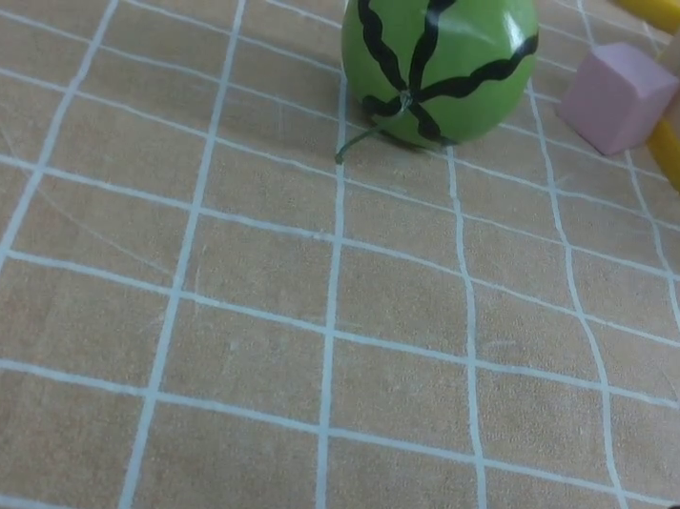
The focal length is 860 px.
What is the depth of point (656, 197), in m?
0.399
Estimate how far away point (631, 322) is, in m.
0.326
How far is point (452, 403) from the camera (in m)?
0.265
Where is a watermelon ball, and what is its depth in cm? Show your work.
Location: (442, 66)
Endpoints: (343, 81), (528, 81)
Span in pixels = 528 - 343 = 185 px
Physical span: about 7.1 cm
Distance = focal length * physical span / span in pixels = 860 * 7.1 / 185 = 33.0 cm
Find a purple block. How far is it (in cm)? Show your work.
Location: (616, 99)
Endpoints: (587, 141), (646, 52)
Span in pixels = sqrt((646 - 587)^2 + (141 - 52)^2) = 107 px
Physical span: about 4.9 cm
Distance = focal length * physical span / span in pixels = 860 * 4.9 / 107 = 39.4 cm
